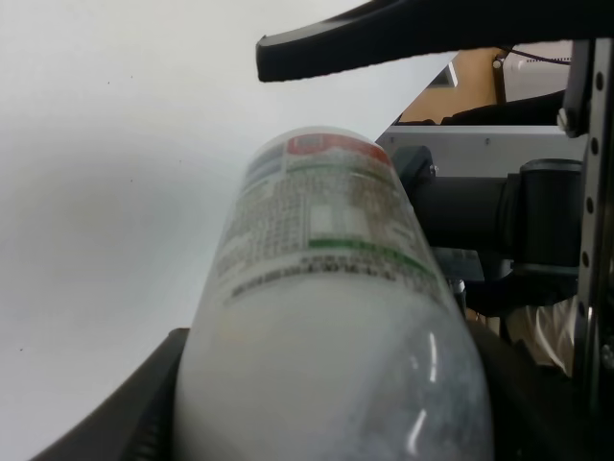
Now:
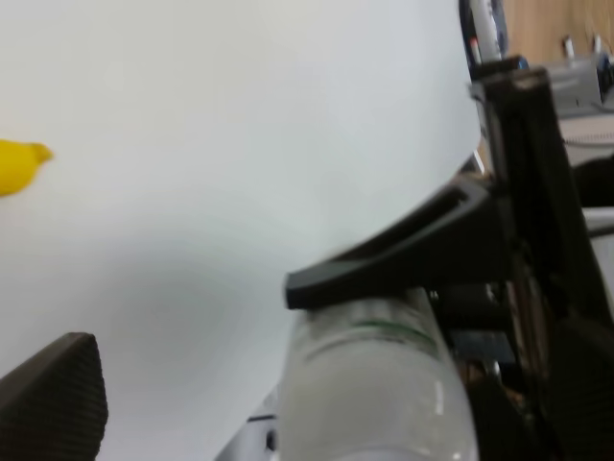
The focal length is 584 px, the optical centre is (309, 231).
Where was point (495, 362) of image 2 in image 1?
[461, 282]
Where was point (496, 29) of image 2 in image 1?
out of view
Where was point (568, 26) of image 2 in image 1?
out of view
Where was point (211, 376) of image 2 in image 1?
[150, 289]
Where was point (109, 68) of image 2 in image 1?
out of view
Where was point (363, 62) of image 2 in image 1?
out of view
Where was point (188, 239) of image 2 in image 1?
[120, 126]
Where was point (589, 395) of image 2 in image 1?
on the gripper
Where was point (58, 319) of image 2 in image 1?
out of view
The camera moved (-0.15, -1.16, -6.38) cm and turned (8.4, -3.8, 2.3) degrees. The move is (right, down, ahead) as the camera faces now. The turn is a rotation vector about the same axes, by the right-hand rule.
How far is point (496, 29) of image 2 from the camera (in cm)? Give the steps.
Same point in image 1: out of view, so can't triangulate
Estimated depth ≈ 136.7 cm
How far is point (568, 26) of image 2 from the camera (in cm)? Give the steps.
Same point in image 1: out of view, so can't triangulate
Estimated depth ≈ 351.4 cm
